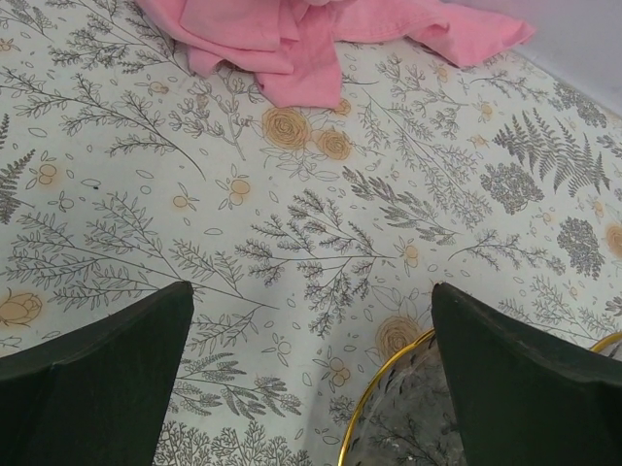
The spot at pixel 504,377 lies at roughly 0.091 meters from the camera.
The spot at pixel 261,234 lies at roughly 0.286 meters from the camera.
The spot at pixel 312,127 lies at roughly 0.332 meters from the camera.
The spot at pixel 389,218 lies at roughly 0.327 meters from the camera.
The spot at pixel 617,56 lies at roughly 0.460 meters from the camera.
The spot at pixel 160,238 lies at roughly 0.262 meters from the camera.
